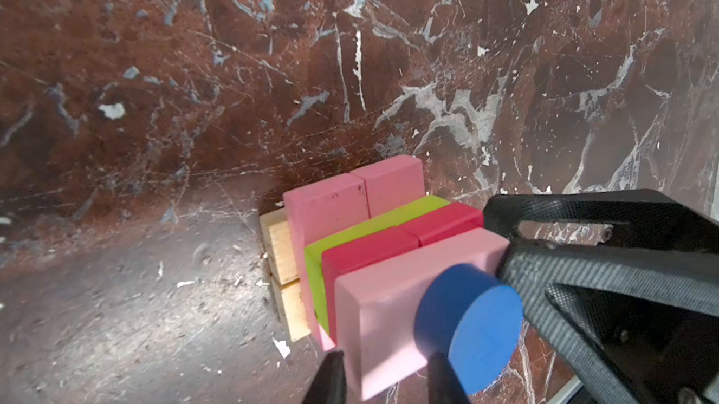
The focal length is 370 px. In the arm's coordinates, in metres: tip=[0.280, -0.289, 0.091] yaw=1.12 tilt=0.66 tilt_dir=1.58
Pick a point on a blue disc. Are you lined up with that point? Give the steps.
Blue disc: pixel (471, 310)
Going straight down, the gripper lands at: (375, 364)
Error right in the image: about 0.020 m
Error up in the image: about 0.016 m
Image right, in the arm's axes = (cos(yaw), sin(yaw)) = (cos(1.12), sin(1.12)) = (0.436, 0.900)
Image up, in the arm's axes = (-sin(yaw), cos(yaw)) = (-0.900, 0.436)
Move = error right * image right + error up * image up = 0.020 * (0.436, 0.900) + 0.016 * (-0.900, 0.436) = (-0.006, 0.025) m
New position = tip + move = (0.280, -0.289) + (-0.006, 0.025) = (0.274, -0.264) m
Distance to move = sqrt((-0.006)^2 + 0.025^2) = 0.026 m
Lined up (within 0.02 m)? 0.026 >= 0.02, so no
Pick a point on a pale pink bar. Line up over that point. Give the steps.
Pale pink bar: pixel (326, 206)
Going straight down, the gripper lands at: (375, 364)
Error right in the image: about 0.009 m, after correcting for the viewing angle (in raw pixels, the point is left of the landing spot)
Error up in the image: about 0.029 m
Image right, in the arm's axes = (cos(yaw), sin(yaw)) = (cos(1.12), sin(1.12)) = (0.436, 0.900)
Image up, in the arm's axes = (-sin(yaw), cos(yaw)) = (-0.900, 0.436)
Move = error right * image right + error up * image up = 0.009 * (0.436, 0.900) + 0.029 * (-0.900, 0.436) = (-0.022, 0.021) m
New position = tip + move = (0.280, -0.289) + (-0.022, 0.021) = (0.258, -0.268) m
Distance to move = sqrt((-0.022)^2 + 0.021^2) = 0.030 m
Lined up already (within 0.02 m)? 0.030 >= 0.02, so no
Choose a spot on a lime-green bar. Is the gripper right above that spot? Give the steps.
Lime-green bar: pixel (428, 203)
Going straight down, the gripper lands at: (375, 364)
Error right in the image: about 0.050 m
Error up in the image: about 0.026 m
Image right, in the arm's axes = (cos(yaw), sin(yaw)) = (cos(1.12), sin(1.12)) = (0.436, 0.900)
Image up, in the arm's axes = (-sin(yaw), cos(yaw)) = (-0.900, 0.436)
Move = error right * image right + error up * image up = 0.050 * (0.436, 0.900) + 0.026 * (-0.900, 0.436) = (-0.002, 0.056) m
New position = tip + move = (0.280, -0.289) + (-0.002, 0.056) = (0.278, -0.233) m
Distance to move = sqrt((-0.002)^2 + 0.056^2) = 0.056 m
Lined up (within 0.02 m)? 0.056 >= 0.02, so no
